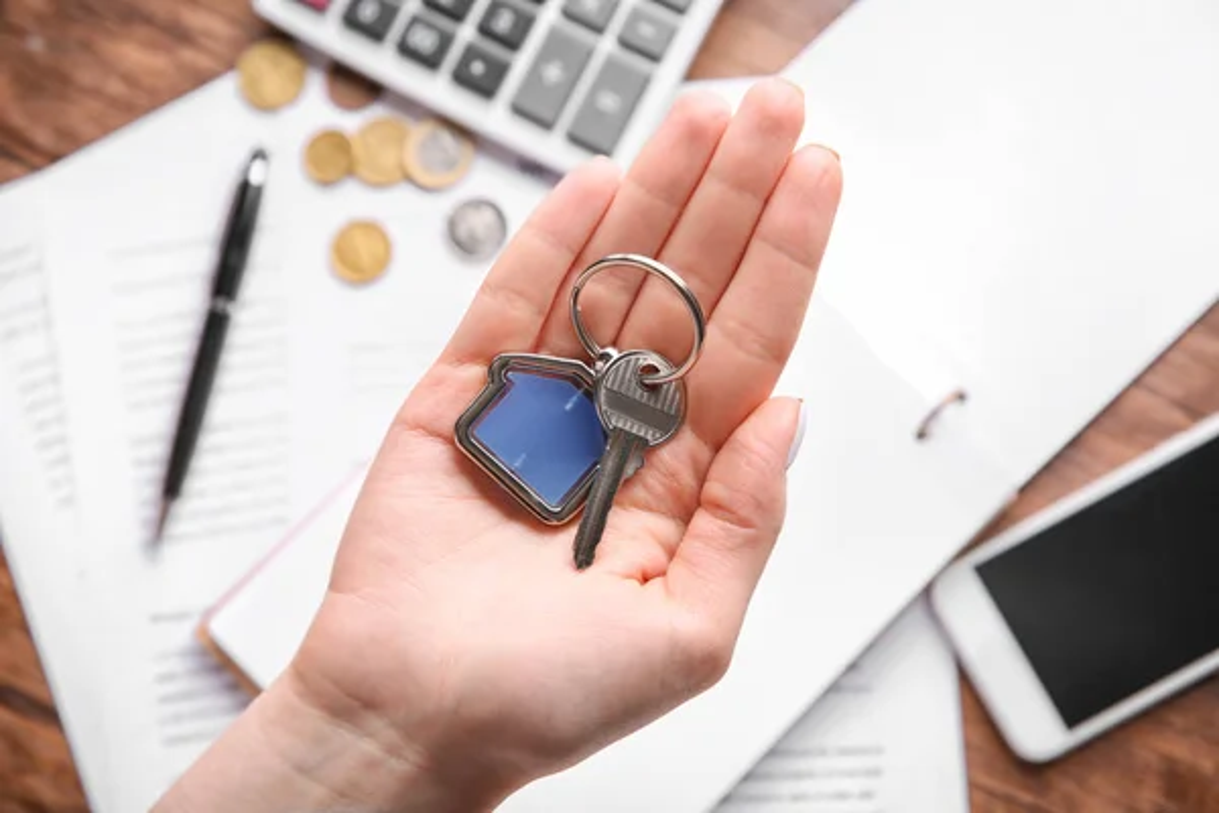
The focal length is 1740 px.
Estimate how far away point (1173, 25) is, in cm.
50.5
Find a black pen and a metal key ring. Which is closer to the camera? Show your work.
Black pen: at (214, 332), depth: about 49.8 cm
Metal key ring: at (655, 273), depth: about 44.0 cm
Depths: 44.0 < 49.8
Closer: metal key ring
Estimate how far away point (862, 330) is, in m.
0.500
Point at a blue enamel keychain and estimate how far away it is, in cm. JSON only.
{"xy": [578, 413], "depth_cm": 44.8}
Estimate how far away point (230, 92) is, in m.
0.510
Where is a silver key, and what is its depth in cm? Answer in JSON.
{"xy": [626, 433], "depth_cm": 43.7}
